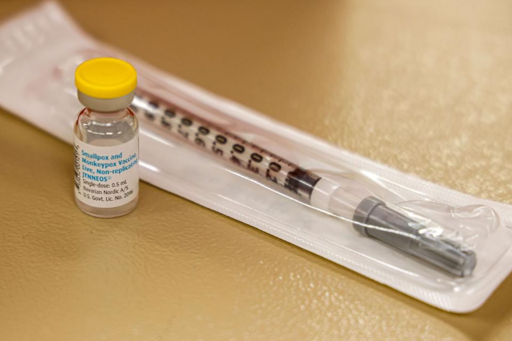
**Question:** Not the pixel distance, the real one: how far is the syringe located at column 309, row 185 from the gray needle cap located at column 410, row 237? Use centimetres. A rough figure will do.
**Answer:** 3 cm

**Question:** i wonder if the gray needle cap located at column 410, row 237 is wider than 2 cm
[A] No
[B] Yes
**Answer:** A

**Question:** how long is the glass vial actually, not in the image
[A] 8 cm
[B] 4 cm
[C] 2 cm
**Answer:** B

